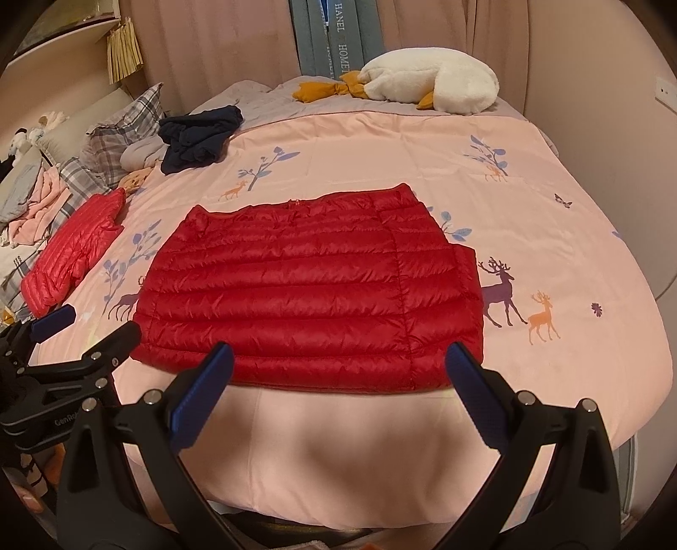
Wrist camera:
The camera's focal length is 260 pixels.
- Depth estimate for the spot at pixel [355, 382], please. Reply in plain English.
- The spot at pixel [355, 382] sits about 21.7 cm away.
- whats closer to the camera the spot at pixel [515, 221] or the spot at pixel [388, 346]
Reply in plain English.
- Closer: the spot at pixel [388, 346]
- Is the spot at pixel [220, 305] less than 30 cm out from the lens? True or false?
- True
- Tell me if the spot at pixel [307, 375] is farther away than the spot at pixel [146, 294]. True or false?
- False
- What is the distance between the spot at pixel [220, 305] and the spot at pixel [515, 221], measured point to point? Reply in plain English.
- Estimated: 47.6 cm.
